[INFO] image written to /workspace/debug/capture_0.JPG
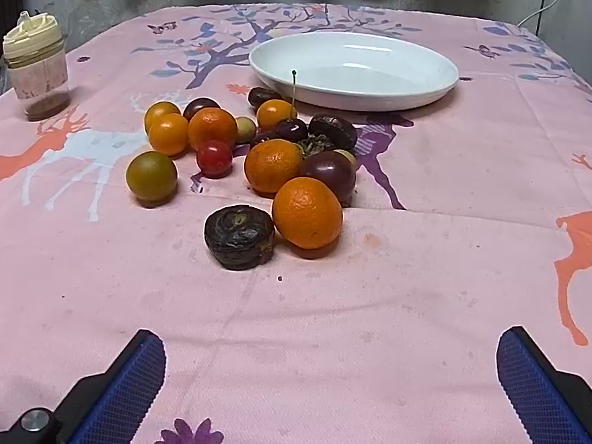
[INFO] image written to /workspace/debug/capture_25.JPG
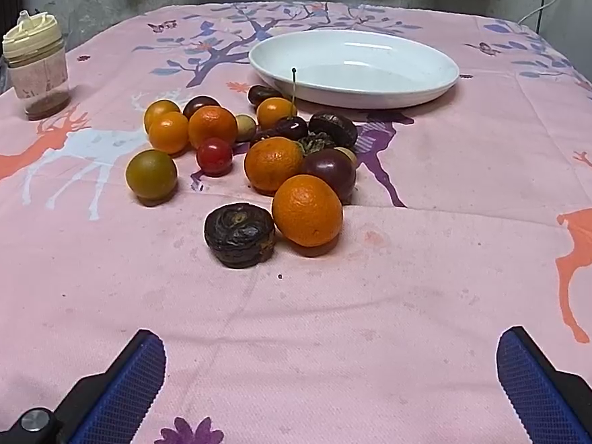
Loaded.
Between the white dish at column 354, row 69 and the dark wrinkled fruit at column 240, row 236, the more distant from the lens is the white dish.
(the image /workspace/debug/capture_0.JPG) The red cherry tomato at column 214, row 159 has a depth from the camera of 32cm.
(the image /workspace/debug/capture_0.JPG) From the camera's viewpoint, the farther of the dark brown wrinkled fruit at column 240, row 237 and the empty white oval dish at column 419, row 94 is the empty white oval dish.
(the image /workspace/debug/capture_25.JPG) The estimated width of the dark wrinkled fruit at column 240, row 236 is 4cm.
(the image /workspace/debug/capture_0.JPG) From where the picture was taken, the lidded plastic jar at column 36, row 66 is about 38cm away.
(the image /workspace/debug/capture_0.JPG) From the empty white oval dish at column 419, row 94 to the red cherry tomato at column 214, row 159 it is 21cm.
